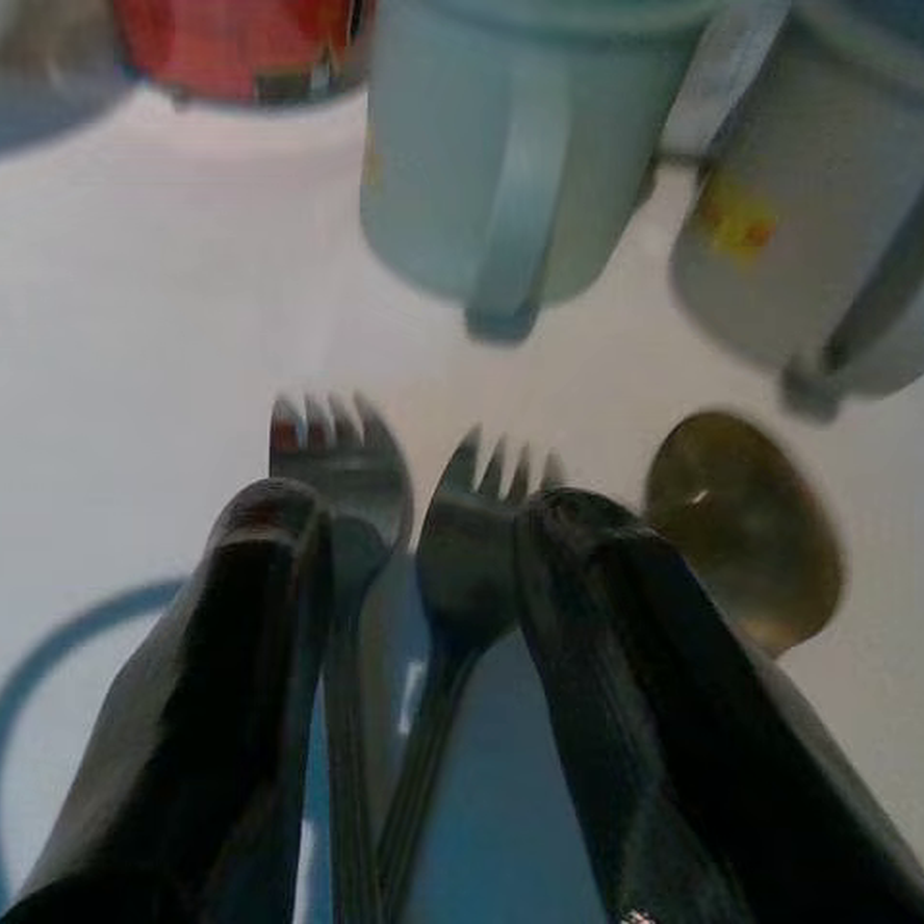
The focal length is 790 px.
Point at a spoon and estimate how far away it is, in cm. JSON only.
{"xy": [730, 501], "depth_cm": 17.4}
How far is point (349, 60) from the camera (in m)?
0.269
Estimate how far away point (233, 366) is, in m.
0.193
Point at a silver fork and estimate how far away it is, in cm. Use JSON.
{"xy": [332, 451], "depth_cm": 17.7}
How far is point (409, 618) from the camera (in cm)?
15.6
